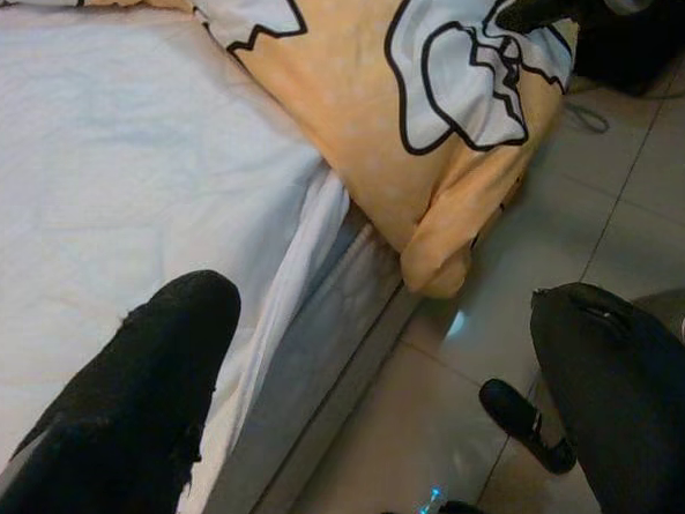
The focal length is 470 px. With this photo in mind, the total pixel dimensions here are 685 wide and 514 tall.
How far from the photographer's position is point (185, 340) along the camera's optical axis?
7.6 cm

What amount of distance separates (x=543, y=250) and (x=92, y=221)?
2.853 ft

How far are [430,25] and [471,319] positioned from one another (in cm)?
65.4

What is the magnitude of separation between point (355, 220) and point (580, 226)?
760 millimetres

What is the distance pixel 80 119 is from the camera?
15.51 inches

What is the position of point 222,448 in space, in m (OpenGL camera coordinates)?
(-0.081, -0.130, -0.316)

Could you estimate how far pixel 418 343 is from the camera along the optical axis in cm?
90.2

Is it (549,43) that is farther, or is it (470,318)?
(470,318)

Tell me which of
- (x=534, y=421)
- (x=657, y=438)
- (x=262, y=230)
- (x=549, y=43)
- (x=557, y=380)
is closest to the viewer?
(x=657, y=438)

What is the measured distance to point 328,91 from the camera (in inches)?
14.23

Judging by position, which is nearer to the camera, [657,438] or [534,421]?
[657,438]

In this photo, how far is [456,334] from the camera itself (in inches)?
35.73

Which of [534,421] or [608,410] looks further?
[534,421]

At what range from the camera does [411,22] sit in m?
0.369

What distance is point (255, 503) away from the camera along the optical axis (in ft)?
1.716

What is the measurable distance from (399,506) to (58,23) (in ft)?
2.660

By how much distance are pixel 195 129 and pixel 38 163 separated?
4.98 inches

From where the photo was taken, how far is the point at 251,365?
1.098 feet

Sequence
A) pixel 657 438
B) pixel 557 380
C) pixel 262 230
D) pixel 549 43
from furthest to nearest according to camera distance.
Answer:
pixel 549 43
pixel 262 230
pixel 557 380
pixel 657 438

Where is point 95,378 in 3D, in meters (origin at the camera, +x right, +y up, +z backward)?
(-0.034, -0.017, -0.064)

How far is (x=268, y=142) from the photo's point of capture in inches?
14.73

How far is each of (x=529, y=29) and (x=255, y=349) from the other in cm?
34.9

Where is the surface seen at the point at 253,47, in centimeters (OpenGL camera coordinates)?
(-7.0, 16.4, -37.2)
